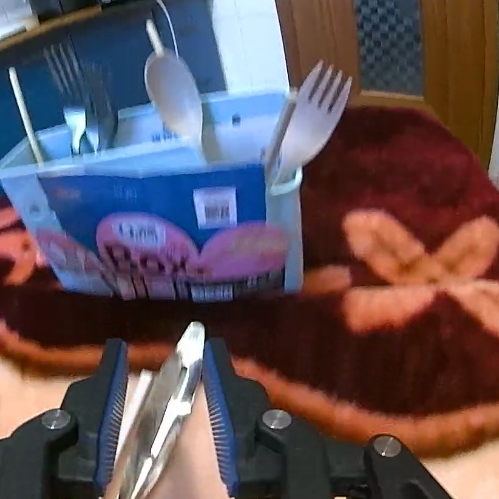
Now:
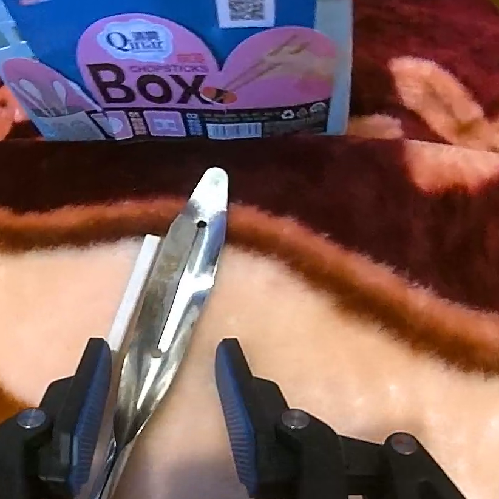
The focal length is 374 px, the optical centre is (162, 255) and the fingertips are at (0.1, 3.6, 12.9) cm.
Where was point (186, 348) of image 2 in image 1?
[171, 452]
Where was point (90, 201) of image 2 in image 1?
[102, 344]
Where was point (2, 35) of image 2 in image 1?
[37, 206]
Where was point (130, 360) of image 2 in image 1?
[130, 460]
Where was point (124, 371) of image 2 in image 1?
[126, 466]
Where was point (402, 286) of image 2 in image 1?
[331, 405]
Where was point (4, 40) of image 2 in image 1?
[38, 210]
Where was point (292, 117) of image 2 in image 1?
[255, 282]
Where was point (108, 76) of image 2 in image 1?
[118, 253]
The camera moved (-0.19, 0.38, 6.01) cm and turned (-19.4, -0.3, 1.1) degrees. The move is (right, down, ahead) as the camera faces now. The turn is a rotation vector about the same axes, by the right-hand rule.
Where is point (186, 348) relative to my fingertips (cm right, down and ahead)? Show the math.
Match in image 1: (171, 452)
Lens distortion: too large to triangulate
Estimated depth: about 12.7 cm
Right of the camera = (x - centre x) * depth / focal length = (186 - 162) * 12.7 / 374 = 0.8 cm
Down from the camera = (y - centre y) * depth / focal length = (348 - 255) * 12.7 / 374 = 3.2 cm
Offset = (right, down, depth) - fingertips = (0.8, 3.2, 12.7) - (0.1, 3.6, 12.9) = (0.7, -0.4, -0.2) cm
If I closed now, would that point be between the fingertips? yes
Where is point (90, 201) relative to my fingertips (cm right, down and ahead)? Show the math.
Match in image 1: (102, 344)
Lens distortion: too large to triangulate
Estimated depth: about 17.6 cm
Right of the camera = (x - centre x) * depth / focal length = (90 - 162) * 17.6 / 374 = -3.4 cm
Down from the camera = (y - centre y) * depth / focal length = (201 - 255) * 17.6 / 374 = -2.5 cm
Offset = (right, down, depth) - fingertips = (-3.4, -2.5, 17.6) - (0.1, 3.6, 12.9) = (-3.5, -6.1, 4.7) cm
If I closed now, would that point be between the fingertips? no
